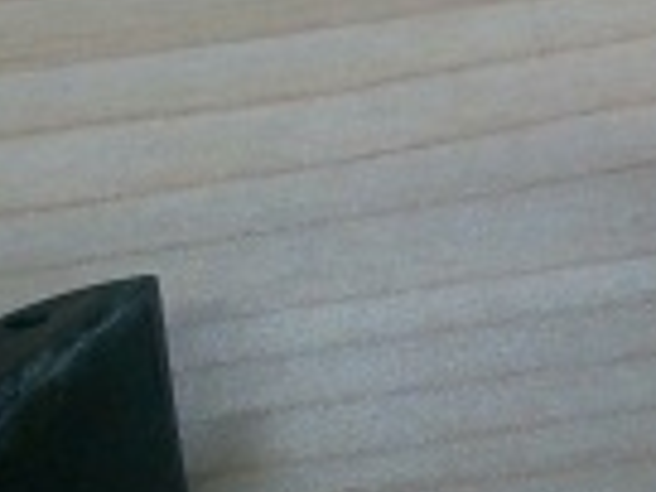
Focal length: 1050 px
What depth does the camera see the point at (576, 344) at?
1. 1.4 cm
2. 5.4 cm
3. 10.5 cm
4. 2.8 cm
3

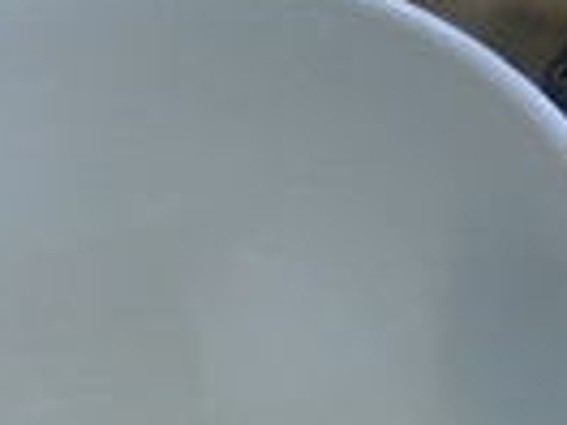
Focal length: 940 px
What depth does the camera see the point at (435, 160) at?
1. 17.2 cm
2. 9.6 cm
2

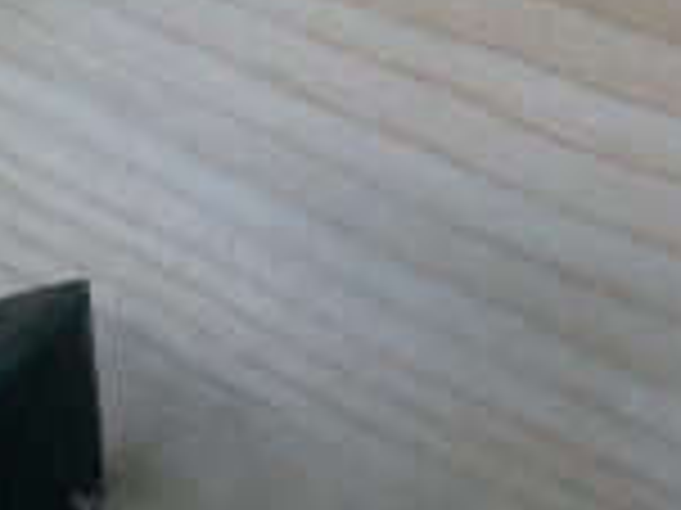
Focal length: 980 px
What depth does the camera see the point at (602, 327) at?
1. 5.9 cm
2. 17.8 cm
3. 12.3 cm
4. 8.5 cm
3

